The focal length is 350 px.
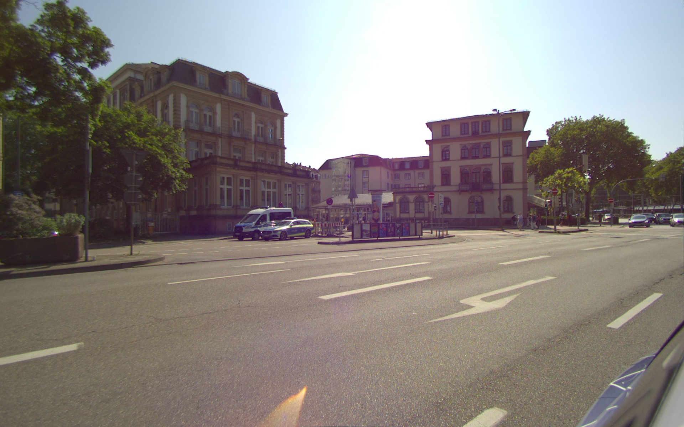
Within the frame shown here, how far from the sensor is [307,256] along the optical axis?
12.8 meters

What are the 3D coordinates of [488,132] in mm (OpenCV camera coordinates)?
(22477, -11086, 52652)

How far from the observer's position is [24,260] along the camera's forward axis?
10186 millimetres

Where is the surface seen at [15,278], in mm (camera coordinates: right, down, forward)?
(-7937, 1631, 8709)

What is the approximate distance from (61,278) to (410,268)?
8.55 metres

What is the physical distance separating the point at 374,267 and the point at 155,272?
575cm

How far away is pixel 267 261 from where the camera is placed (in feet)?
37.0

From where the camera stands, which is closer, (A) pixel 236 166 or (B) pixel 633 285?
(B) pixel 633 285

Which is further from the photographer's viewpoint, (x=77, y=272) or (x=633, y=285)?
(x=77, y=272)

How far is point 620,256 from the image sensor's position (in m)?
11.2

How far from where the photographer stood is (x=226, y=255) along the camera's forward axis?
517 inches

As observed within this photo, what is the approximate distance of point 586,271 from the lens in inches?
336

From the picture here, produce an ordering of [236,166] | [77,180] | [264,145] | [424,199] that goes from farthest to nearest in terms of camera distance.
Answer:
[424,199]
[264,145]
[236,166]
[77,180]

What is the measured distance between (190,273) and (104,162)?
19.7m

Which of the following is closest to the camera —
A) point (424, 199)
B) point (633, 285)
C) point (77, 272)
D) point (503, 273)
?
point (633, 285)

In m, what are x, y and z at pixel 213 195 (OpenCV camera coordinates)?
(-11.47, -1.19, 32.68)

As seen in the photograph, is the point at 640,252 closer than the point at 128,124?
Yes

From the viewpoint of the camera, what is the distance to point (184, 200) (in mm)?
37587

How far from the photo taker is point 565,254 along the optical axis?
11.8 metres

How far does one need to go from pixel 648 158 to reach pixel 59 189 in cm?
8436

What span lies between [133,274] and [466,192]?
50882 millimetres

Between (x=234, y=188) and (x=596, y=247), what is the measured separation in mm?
29352

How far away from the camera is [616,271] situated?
852 cm
